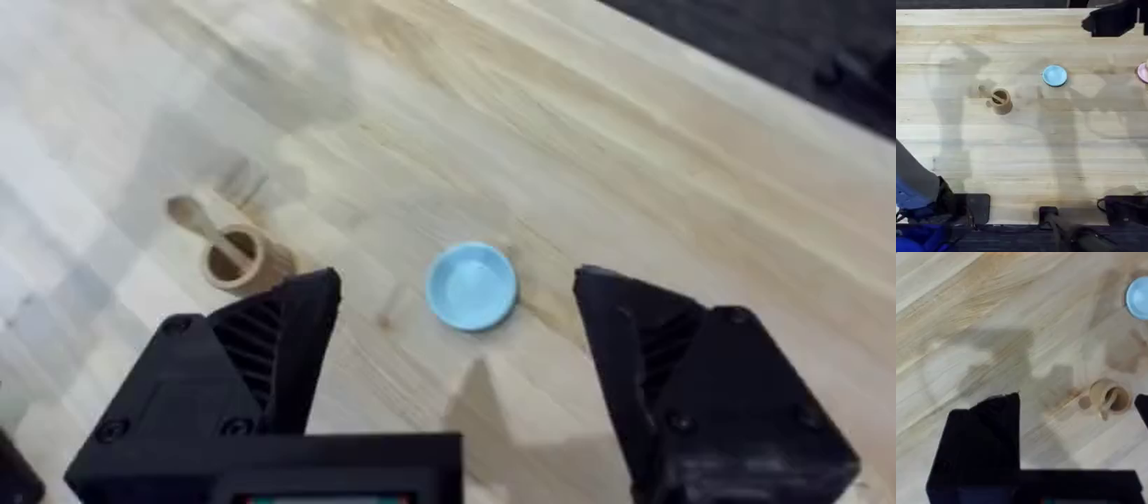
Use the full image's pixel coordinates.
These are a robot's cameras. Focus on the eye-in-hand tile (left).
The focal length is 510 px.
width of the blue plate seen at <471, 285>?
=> Approx. 8.1 cm.
